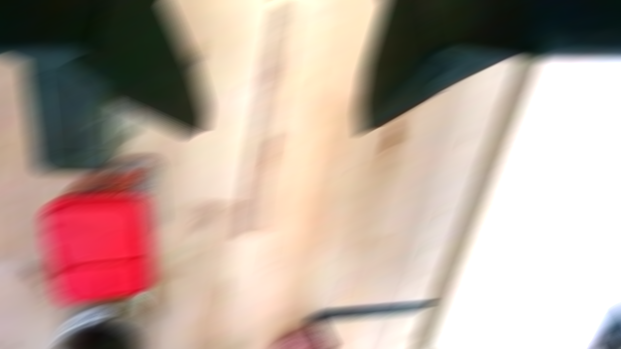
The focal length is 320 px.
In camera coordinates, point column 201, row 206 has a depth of 27 centimeters.
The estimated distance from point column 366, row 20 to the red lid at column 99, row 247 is 25 centimeters.
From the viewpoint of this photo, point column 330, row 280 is 34 centimeters away.
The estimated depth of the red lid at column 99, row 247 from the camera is 17 centimeters.
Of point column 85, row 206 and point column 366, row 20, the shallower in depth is point column 85, row 206.
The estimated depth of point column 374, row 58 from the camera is 9 centimeters.
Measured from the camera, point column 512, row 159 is 16 centimeters away.
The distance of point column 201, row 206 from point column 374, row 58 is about 22 centimeters.
